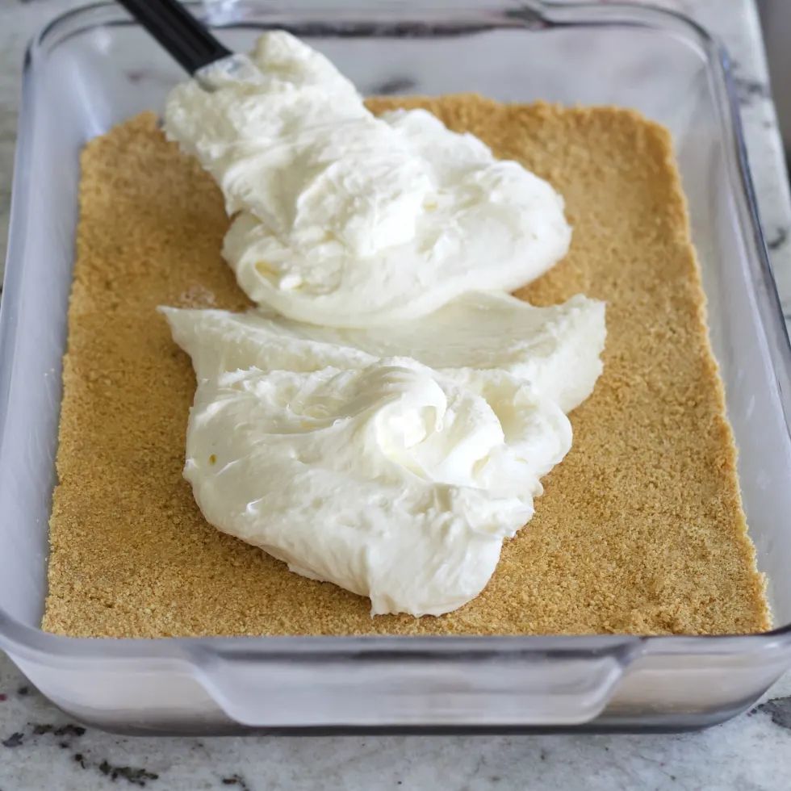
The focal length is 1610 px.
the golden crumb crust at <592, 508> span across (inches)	7.8
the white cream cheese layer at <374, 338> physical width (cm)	12.4
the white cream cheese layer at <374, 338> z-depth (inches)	19.6
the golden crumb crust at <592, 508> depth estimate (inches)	18.3
